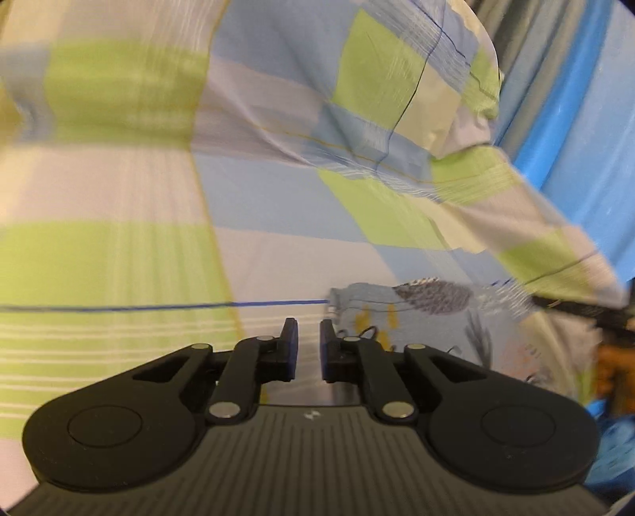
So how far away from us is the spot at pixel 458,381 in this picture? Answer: 7.4 centimetres
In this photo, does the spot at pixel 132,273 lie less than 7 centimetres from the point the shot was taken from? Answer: no
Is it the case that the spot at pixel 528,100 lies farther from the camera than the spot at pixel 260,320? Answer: yes
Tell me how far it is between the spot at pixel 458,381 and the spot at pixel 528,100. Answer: 78.8 centimetres
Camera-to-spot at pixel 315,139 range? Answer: 42.5 centimetres
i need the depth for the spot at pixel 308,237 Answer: 28.0 centimetres
